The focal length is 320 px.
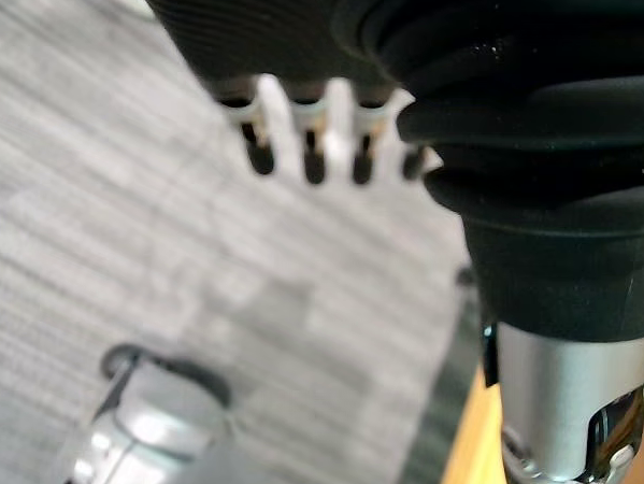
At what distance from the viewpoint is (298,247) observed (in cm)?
61.6

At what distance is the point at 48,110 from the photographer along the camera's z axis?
0.542 metres

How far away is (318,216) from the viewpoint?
0.646 m

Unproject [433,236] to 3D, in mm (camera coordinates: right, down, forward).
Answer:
(252, -13, 724)

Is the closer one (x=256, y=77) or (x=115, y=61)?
(x=256, y=77)

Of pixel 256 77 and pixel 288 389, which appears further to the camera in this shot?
pixel 288 389

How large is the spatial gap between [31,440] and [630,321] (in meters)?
0.634

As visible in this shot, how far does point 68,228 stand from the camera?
20.12 inches

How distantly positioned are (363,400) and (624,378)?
1.913 feet

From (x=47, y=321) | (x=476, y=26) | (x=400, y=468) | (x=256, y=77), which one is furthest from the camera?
(x=400, y=468)

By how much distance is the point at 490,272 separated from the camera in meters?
0.072

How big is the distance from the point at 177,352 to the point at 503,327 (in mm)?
537

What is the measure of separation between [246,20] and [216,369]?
1.755ft

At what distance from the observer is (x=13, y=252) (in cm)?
48.2

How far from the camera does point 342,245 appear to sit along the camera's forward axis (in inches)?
25.41

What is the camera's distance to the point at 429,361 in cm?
64.3

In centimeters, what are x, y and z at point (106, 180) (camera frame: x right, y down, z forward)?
(-35.4, -10.2, 54.4)

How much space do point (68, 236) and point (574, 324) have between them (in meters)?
0.627

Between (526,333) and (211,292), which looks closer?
(526,333)

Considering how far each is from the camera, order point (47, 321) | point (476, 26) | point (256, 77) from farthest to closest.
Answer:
1. point (47, 321)
2. point (256, 77)
3. point (476, 26)

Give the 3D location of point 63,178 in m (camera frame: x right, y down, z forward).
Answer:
(-0.410, -0.102, 0.525)

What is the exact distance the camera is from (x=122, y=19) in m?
0.620

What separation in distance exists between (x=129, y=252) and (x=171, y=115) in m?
0.261
